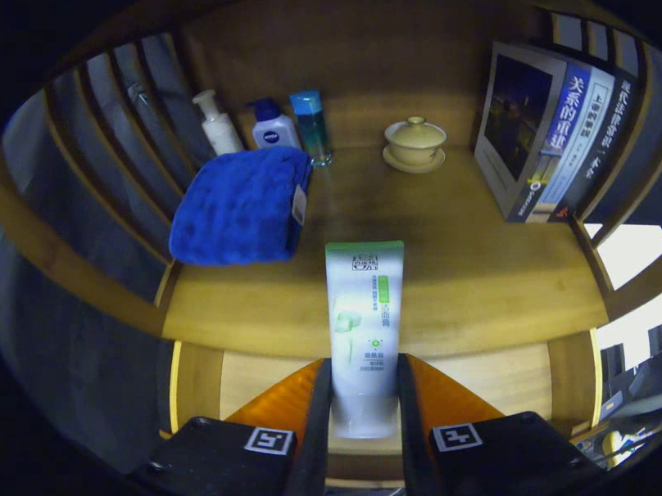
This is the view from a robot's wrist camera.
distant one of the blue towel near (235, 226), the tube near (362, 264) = blue towel
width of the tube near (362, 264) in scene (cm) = 3.3
